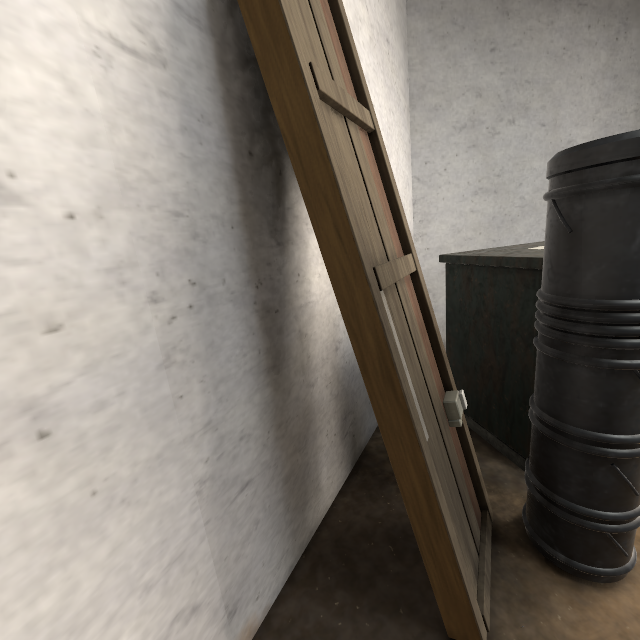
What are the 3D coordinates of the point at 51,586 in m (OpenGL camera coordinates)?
(-0.386, -0.383, -0.443)

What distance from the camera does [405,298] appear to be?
866mm

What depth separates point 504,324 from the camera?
4.120ft

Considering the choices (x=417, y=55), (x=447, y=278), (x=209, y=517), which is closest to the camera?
(x=209, y=517)

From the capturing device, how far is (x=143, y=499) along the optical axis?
0.558 m

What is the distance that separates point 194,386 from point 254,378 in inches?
7.35

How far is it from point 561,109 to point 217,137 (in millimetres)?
2920

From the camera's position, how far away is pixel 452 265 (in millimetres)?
1518

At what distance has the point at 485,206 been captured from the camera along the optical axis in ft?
7.831

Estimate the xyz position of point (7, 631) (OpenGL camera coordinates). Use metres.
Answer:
(-0.409, -0.408, -0.404)

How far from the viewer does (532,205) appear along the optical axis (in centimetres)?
247.8

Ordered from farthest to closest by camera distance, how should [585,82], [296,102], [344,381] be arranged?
[585,82] → [344,381] → [296,102]

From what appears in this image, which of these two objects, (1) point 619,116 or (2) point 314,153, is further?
(1) point 619,116

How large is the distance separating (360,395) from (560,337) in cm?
86.6

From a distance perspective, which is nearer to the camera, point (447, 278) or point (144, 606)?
point (144, 606)

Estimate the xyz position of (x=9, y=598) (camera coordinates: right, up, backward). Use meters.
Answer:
(-0.407, -0.365, -0.404)

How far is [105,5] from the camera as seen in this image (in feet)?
1.582

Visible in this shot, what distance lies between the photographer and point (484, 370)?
141.4 centimetres

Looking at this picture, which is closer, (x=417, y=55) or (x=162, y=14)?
(x=162, y=14)

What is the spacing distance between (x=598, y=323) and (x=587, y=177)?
12.76 inches

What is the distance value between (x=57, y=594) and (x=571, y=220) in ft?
3.859

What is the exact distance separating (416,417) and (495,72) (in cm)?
267.0

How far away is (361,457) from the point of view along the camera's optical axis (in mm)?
1467
